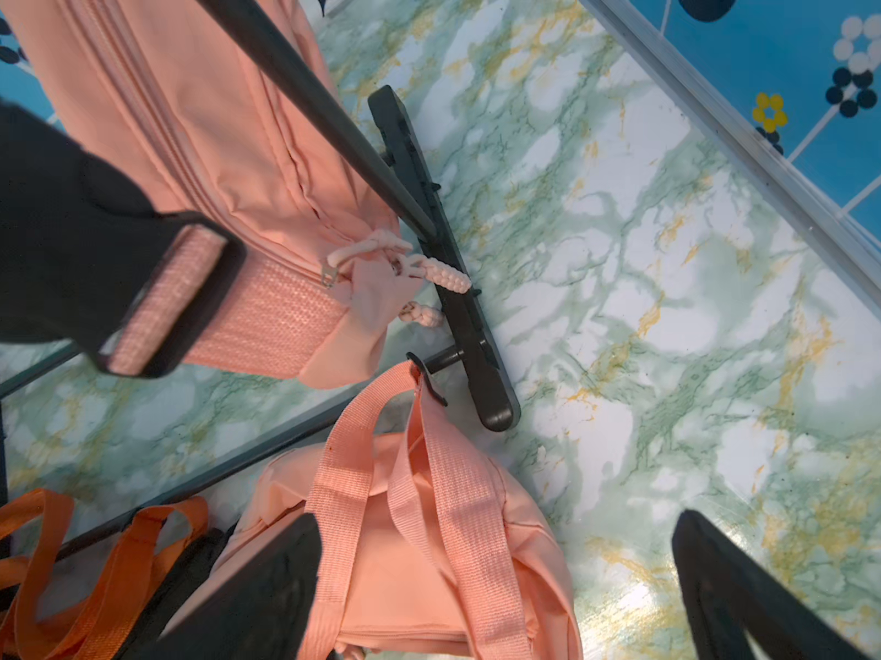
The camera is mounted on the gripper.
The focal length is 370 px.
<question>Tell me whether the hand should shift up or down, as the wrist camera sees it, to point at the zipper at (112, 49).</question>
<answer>Up.</answer>
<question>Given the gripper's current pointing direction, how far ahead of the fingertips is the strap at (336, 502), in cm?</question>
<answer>Approx. 11.0 centimeters.</answer>
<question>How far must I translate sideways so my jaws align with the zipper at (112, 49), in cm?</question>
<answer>15.2 centimeters to the left.</answer>
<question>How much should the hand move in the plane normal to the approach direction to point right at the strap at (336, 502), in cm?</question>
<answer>10.4 centimeters to the left, 12.6 centimeters down.</answer>
